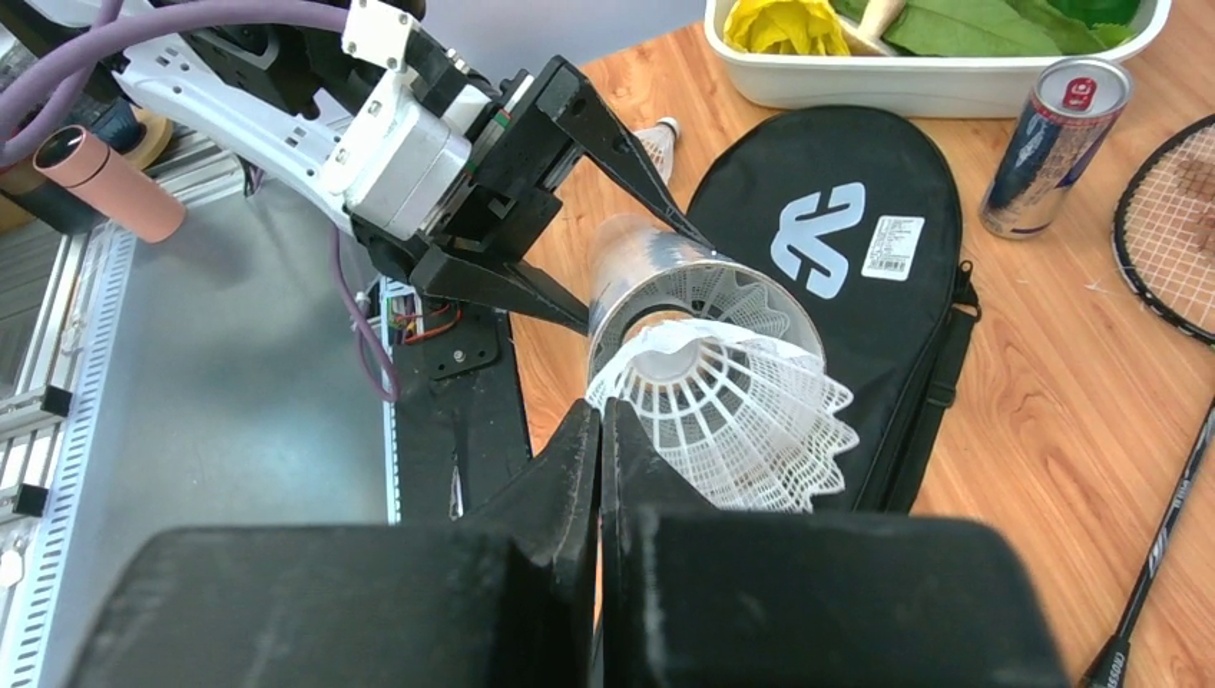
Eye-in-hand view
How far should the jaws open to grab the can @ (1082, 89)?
Probably around 5.1 cm.
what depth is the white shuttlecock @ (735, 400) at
It's about 18.3 cm away.
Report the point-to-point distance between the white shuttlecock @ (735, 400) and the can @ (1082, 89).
Approximately 37.2 cm.
